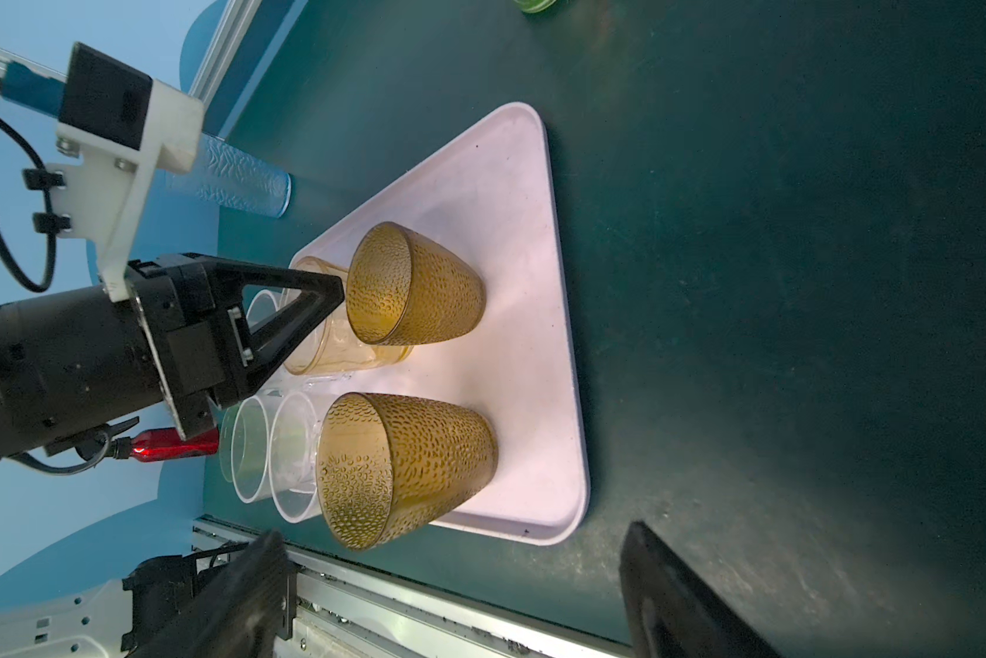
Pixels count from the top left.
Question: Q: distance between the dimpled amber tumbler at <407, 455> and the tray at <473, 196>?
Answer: Around 19.3cm, point to point.

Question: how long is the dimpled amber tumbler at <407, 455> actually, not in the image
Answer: Approximately 11.0cm.

